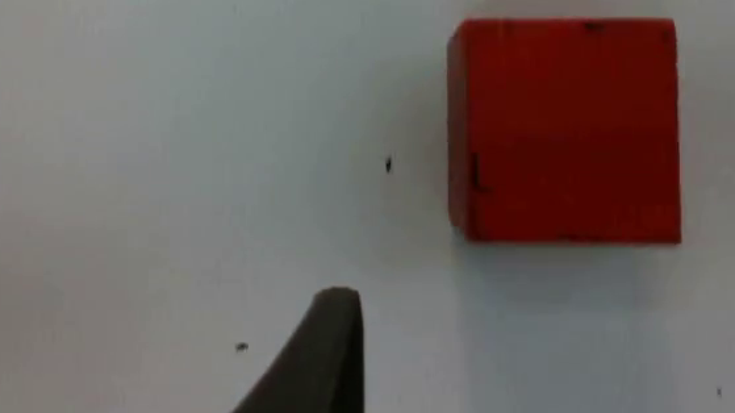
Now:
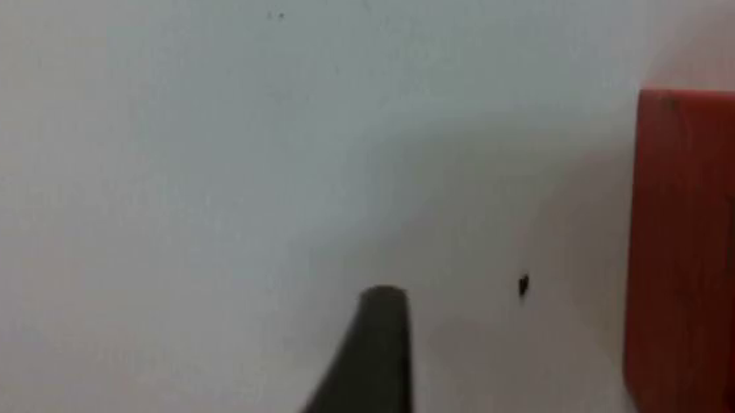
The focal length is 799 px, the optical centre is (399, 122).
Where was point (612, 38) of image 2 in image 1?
[432, 9]
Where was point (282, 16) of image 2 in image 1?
[240, 4]
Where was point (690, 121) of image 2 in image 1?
[457, 36]
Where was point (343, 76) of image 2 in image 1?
[279, 38]
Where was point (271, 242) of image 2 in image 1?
[239, 139]
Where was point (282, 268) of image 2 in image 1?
[246, 154]
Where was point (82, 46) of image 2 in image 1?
[118, 27]
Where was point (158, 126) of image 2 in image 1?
[167, 73]
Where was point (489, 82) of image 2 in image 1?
[365, 37]
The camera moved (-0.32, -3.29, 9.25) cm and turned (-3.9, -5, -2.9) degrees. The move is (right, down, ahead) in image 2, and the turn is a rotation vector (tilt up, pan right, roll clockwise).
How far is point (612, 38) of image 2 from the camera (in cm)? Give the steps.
Same point in image 1: (432, 9)
Lens distortion: small
Without the rotation = (432, 9) rotated by (3.9, 5, 2.9) degrees = (510, -45)
Parallax in x = 510 - 612 = -102 px
Pixels from centre = 510 - 399 = 111 px
Depth = (focal length · move right - pixels from centre · move ahead) / parallax = (799 · (-0.32) - 111 · 9.25) / (-102) = (-255.68 - 1026.75) / (-102) = -1282.43 / (-102) = 12.6 cm
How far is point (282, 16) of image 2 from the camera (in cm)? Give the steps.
Same point in image 1: (240, 4)
Lens distortion: small
Without the rotation = (240, 4) rotated by (3.9, 5, 2.9) degrees = (317, -56)
Parallax in y = -56 - 16 = -72 px
Pixels from centre = -56 - 122 = -178 px
Depth = (focal length · move down - pixels from centre · move ahead) / parallax = (799 · (-3.29) - (-178) · 9.25) / (-72) = (-2628.71 - (-1646.5)) / (-72) = -982.21 / (-72) = 13.6 cm
